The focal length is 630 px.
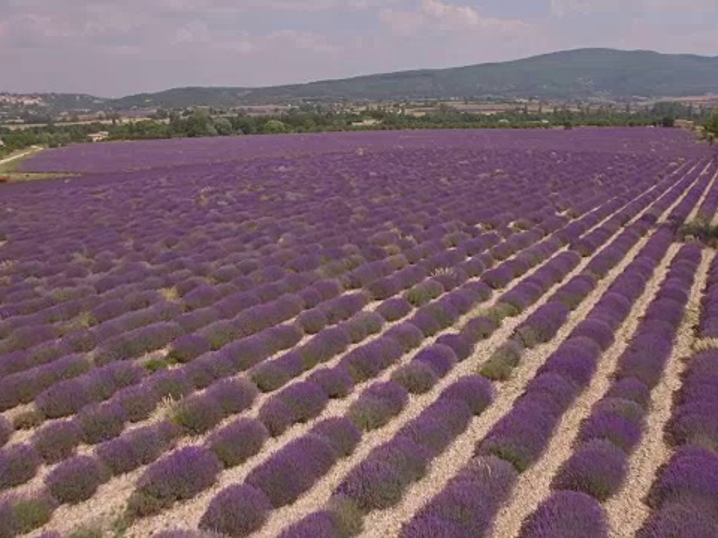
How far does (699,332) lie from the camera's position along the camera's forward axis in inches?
426

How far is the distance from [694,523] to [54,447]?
690 centimetres

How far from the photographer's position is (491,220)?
2091 centimetres

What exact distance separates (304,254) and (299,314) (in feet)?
15.7

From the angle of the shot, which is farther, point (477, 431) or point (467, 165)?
point (467, 165)

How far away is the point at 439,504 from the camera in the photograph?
19.6 ft

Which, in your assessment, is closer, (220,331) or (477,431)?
(477,431)

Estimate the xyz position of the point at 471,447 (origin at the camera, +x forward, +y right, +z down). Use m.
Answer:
(7.44, 1.34, 2.13)

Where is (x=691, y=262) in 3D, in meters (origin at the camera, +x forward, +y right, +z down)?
(15.05, 8.20, -0.17)

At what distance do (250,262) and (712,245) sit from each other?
12.9 m

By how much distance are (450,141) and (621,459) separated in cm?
5641

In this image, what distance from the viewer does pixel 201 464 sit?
694 centimetres

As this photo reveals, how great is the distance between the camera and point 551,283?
14191mm

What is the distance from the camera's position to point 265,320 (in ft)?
39.0

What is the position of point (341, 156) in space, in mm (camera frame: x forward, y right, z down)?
(48998, -1293, -8716)

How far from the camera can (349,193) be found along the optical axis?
28.6 metres

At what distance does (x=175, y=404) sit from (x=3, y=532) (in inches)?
110

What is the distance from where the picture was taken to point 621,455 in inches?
268

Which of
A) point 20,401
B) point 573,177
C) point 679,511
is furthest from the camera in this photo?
point 573,177

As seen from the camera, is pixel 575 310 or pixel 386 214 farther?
pixel 386 214

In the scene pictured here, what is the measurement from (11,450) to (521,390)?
6423mm

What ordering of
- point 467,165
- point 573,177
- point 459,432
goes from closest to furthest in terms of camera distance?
1. point 459,432
2. point 573,177
3. point 467,165

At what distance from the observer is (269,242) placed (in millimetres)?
18717
